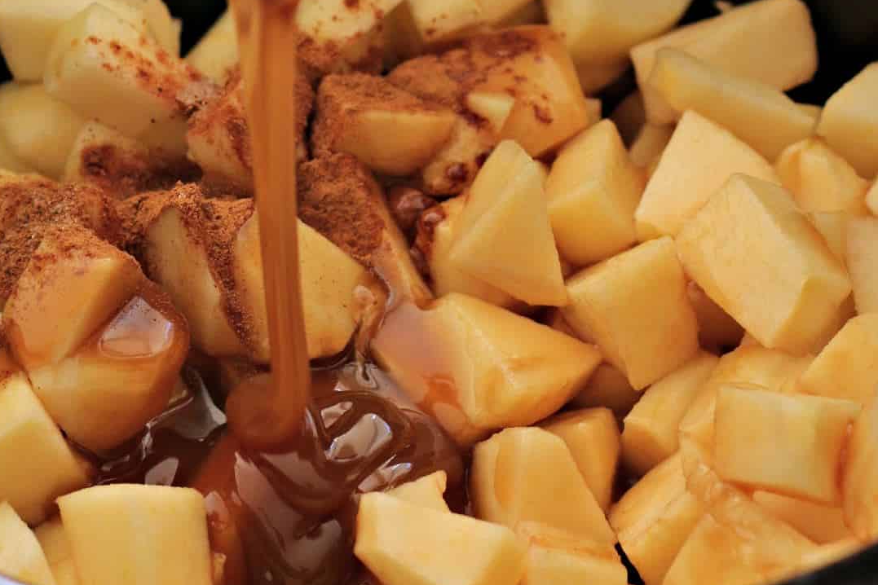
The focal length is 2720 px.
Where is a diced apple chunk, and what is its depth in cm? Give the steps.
Location: (480, 365)
Edge pixels: (372, 345), (583, 381)
Size in the image = √((583 − 372)² + (381 − 345)²) = 214 px
Physical size ≈ 3.0 cm
Distance from the camera = focal length × physical size ÷ size in the image = 2720 × 3.0 ÷ 214 = 38.1 cm
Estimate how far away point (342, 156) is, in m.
0.408
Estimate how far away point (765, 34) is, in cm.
42.7
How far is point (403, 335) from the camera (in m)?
0.388
